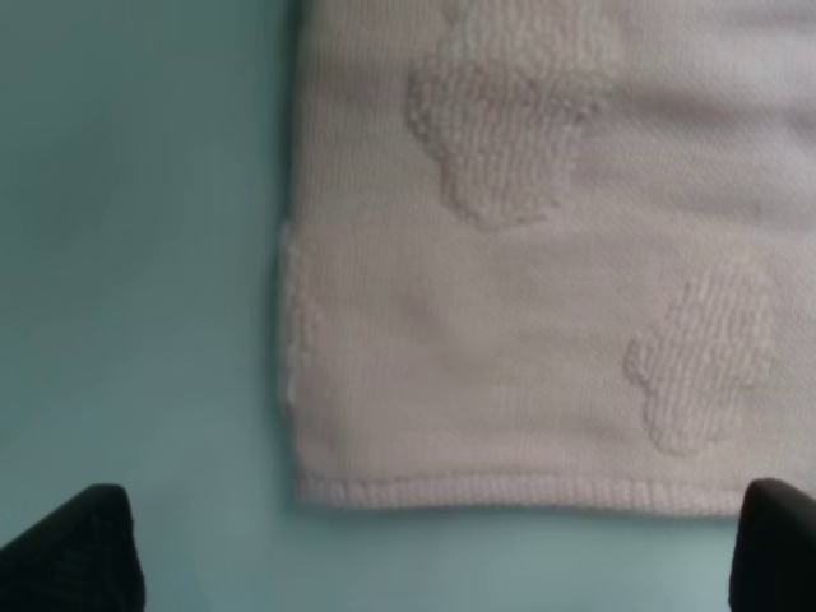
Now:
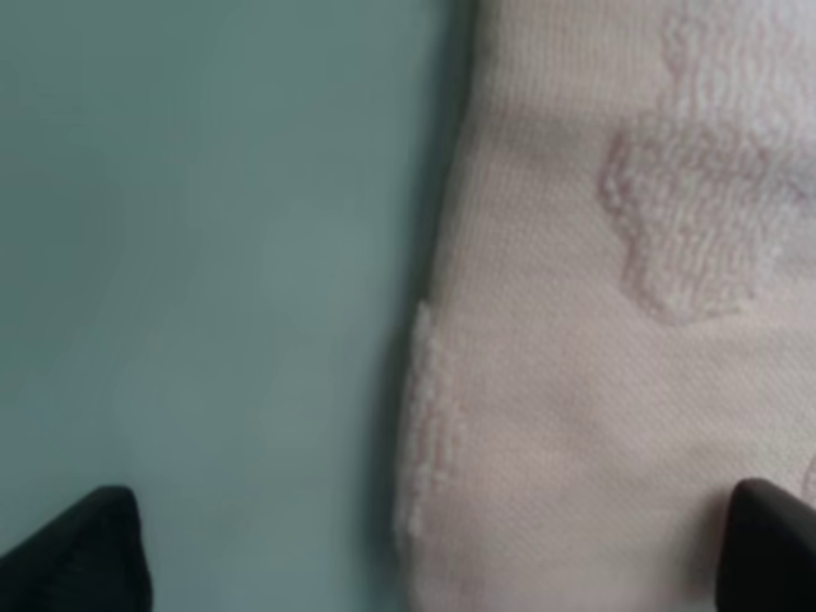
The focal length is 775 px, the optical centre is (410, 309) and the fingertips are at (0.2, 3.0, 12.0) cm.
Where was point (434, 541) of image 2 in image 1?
[305, 407]
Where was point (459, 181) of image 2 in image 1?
[298, 120]
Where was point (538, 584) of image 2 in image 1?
[393, 444]
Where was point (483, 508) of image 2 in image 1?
[341, 381]
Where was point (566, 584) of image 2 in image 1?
[418, 445]
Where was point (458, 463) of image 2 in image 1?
[318, 345]
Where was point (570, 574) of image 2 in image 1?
[421, 436]
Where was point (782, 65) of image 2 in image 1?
[541, 10]
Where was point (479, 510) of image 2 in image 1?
[337, 382]
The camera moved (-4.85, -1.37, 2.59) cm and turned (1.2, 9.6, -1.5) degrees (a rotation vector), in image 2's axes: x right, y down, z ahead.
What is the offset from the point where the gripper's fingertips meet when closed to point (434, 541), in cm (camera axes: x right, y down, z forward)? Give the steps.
In image 1: (305, 407)
Lens distortion: small
Without the rotation = (305, 407) rotated by (-1.2, -9.6, 1.5) degrees = (165, 423)
Shift in x = 165 − 434 = -269 px
Pixels from centre = 165 − 410 = -245 px
Depth = (focal length × move right − pixels from centre × move ahead) ÷ shift = (775 × (-4.85) − (-245) × 2.59) ÷ (-269) = (-3758.75 − (-634.55)) ÷ (-269) = -3124.2 ÷ (-269) = 11.6 cm
Right of the camera = (x − centre x) × depth ÷ focal length = (434 − 410) × 11.6 ÷ 775 = 0.4 cm
Down from the camera = (y − centre y) × depth ÷ focal length = (541 − 309) × 11.6 ÷ 775 = 3.5 cm
Offset = (right, down, depth) − fingertips = (0.4, 3.5, 11.6) − (0.2, 3.0, 12.0) = (0.2, 0.5, -0.4) cm
Between the fingers? yes
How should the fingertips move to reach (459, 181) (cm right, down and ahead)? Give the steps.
In image 1: (298, 120)
Lens distortion: small
Without the rotation = (298, 120) rotated by (-1.2, -9.6, 1.5) degrees = (167, 125)
Shift in x = 167 − 459 = -292 px
Pixels from centre = 167 − 410 = -243 px
Depth = (focal length × move right − pixels from centre × move ahead) ÷ shift = (775 × (-4.85) − (-243) × 2.59) ÷ (-292) = (-3758.75 − (-629.37)) ÷ (-292) = -3129.38 ÷ (-292) = 10.7 cm
Right of the camera = (x − centre x) × depth ÷ focal length = (459 − 410) × 10.7 ÷ 775 = 0.7 cm
Down from the camera = (y − centre y) × depth ÷ focal length = (181 − 309) × 10.7 ÷ 775 = -1.8 cm
Offset = (right, down, depth) − fingertips = (0.7, -1.8, 10.7) − (0.2, 3.0, 12.0) = (0.5, -4.8, -1.3) cm
Between the fingers? no
